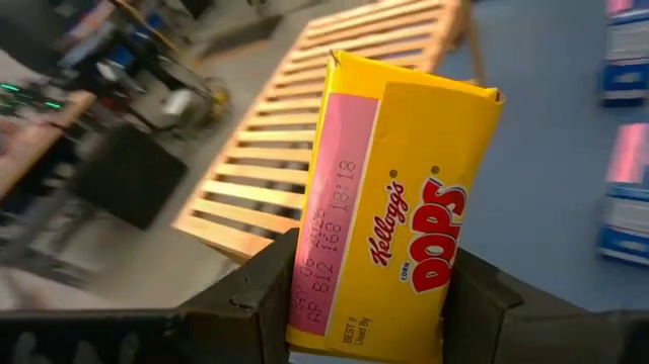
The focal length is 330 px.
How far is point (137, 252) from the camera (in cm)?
245.1
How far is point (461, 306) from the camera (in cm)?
7.3
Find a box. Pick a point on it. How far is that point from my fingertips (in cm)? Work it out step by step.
Where the fingertips would meet: pixel (358, 242), depth ≈ 11.0 cm
Box: pixel (407, 173), depth ≈ 7.2 cm
Forward = object depth − fingertip depth = 7.2 − 11.0 = -3.8 cm
Right of the fingertips ≈ 0.7 cm
Down from the fingertips ≈ -2.2 cm
Distance = √(forward² + right² + down²) = √((-3.8)² + 0.7² + (-2.2)²) = 4.4 cm
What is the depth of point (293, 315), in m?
0.08
